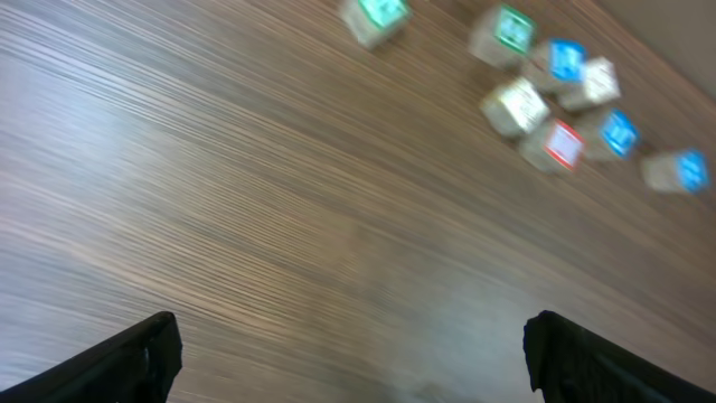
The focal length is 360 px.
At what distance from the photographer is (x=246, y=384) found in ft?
0.827

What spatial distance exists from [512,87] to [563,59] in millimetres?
54

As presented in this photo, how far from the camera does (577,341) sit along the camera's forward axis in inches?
3.05

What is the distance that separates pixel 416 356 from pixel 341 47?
24.6 centimetres

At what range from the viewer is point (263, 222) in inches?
10.02

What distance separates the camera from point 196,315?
24.2cm

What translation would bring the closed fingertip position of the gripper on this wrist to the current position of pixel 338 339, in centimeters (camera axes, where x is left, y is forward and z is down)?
(1.4, 17.5, 6.9)

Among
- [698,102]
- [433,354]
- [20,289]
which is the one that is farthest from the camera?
[698,102]

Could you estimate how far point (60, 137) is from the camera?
0.220m

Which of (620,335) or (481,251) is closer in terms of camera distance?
(481,251)

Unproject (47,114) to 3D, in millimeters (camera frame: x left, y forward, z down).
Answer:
(189, 217, -53)

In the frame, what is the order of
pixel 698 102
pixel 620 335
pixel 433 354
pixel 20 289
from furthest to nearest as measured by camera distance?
pixel 698 102 > pixel 620 335 > pixel 433 354 > pixel 20 289

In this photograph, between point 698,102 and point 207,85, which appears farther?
point 698,102

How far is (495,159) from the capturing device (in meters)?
0.307

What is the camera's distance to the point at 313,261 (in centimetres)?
26.5

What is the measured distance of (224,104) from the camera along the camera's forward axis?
0.246m

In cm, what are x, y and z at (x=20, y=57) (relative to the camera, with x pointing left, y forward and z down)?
(20.1, 21.4, -8.6)

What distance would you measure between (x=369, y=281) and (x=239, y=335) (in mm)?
100

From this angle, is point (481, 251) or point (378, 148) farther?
point (481, 251)

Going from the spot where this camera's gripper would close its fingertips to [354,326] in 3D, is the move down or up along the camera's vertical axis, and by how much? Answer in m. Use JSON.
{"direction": "down", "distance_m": 0.060}

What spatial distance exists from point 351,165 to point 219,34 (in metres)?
0.127

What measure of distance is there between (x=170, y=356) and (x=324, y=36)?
23.8 centimetres

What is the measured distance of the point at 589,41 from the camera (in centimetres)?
33.3

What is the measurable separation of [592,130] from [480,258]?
0.148m

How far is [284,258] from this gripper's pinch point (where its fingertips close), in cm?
17.2

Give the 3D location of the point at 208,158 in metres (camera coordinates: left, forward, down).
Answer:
(0.101, 0.244, -0.030)

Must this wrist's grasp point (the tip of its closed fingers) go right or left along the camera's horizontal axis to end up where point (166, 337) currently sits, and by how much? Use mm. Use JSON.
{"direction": "left", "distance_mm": 47}
